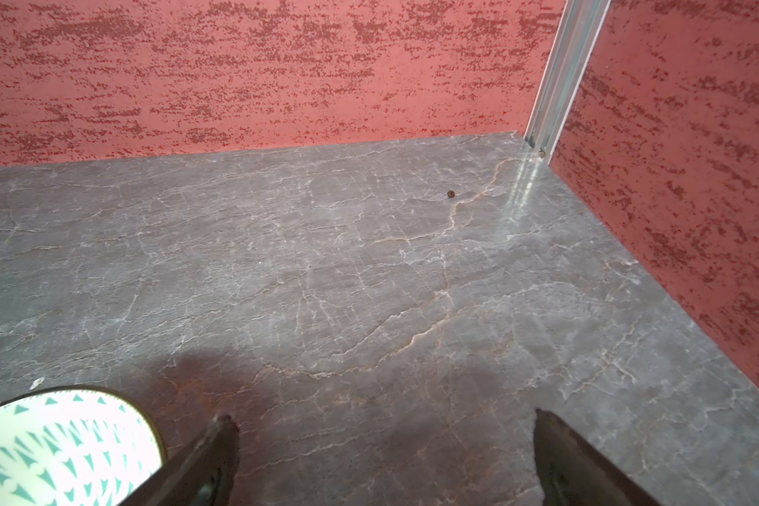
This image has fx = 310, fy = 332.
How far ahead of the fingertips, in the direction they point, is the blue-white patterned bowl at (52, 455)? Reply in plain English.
Projected onto the approach axis, the distance from the fingertips to the blue-white patterned bowl comes to 2.2cm.
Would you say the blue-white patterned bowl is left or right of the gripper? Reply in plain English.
Relative to the gripper, the blue-white patterned bowl is on the left.
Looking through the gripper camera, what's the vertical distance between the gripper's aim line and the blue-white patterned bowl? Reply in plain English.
The up/down offset of the blue-white patterned bowl from the tool axis, in the gripper frame, is 4.8cm down.
